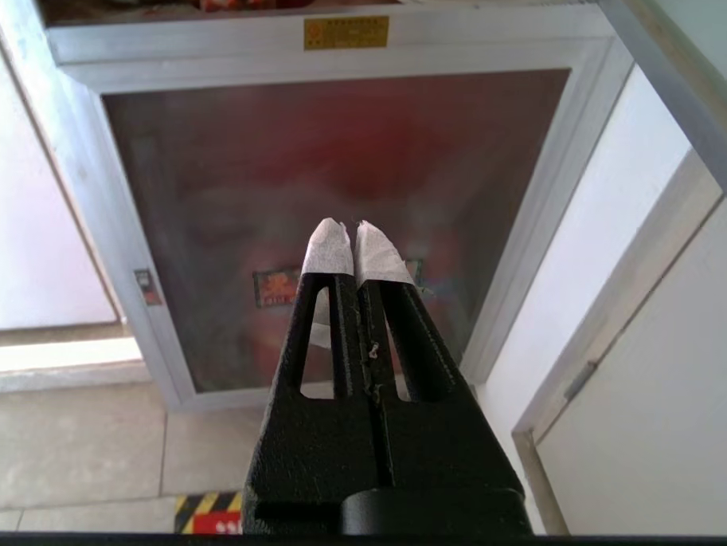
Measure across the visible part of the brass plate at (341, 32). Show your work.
Physical span ≈ 9.1 cm
Opposite edges: (304, 34), (388, 31)
Span in pixels = sqrt((388 - 304)^2 + (34 - 31)^2) = 84 px
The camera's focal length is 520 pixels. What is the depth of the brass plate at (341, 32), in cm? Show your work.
Depth = focal length * physical span / span in pixels = 520 * 9.1 / 84 = 56.3 cm
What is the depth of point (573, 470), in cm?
87.0
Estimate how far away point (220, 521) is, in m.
1.11
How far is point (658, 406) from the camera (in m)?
0.65
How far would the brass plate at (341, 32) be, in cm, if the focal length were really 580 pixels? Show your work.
Depth = focal length * physical span / span in pixels = 580 * 9.1 / 84 = 62.8 cm
